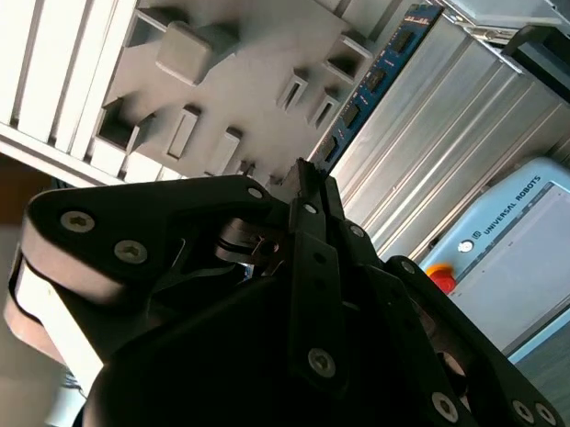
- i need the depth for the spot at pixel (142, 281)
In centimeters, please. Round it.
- around 7 cm
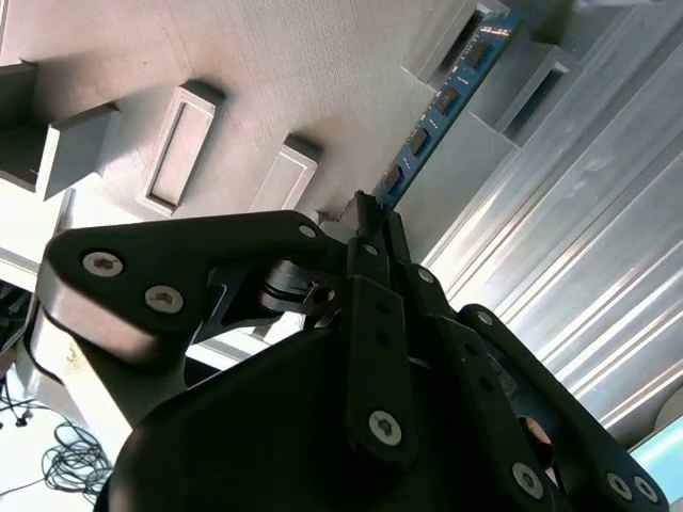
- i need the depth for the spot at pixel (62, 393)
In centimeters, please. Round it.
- around 8 cm
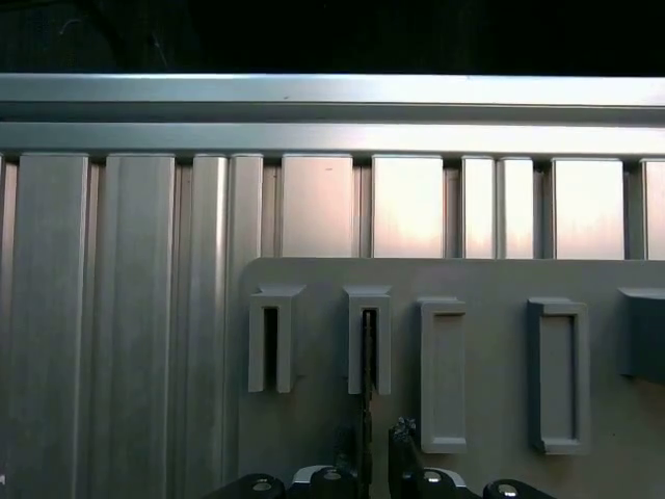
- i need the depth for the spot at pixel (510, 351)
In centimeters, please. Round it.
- around 17 cm
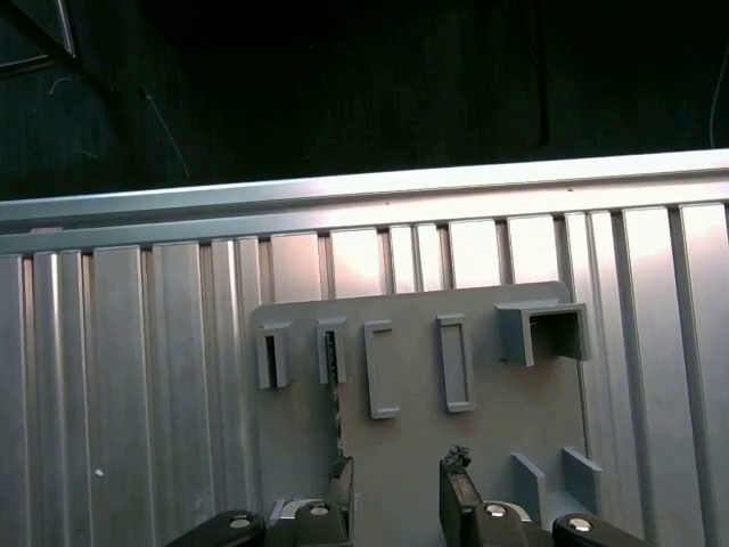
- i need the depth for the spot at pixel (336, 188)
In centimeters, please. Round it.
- around 30 cm
